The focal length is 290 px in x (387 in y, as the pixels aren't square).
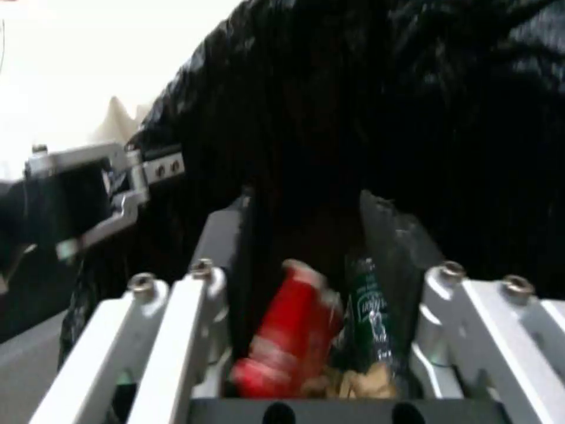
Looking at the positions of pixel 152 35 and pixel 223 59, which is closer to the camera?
pixel 223 59

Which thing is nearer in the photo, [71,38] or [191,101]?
[191,101]

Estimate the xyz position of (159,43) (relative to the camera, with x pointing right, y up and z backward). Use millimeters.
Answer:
(-197, 202, -456)

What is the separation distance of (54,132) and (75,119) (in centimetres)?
2.9

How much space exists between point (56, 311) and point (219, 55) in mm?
498

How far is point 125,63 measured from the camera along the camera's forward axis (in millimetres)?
432

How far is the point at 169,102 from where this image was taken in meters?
0.206

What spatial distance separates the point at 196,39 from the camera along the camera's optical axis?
48.3cm

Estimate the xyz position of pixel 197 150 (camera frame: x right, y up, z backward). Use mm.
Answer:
(-65, 35, -218)

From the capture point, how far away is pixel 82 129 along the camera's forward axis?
408mm

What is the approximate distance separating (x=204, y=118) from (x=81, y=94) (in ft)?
0.999

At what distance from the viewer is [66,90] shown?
0.399m

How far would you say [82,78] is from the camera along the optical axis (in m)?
0.406

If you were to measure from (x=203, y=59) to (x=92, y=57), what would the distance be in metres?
0.312

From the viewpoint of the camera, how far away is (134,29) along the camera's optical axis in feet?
1.445

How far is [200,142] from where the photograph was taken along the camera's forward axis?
0.218 m

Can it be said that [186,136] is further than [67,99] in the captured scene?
No
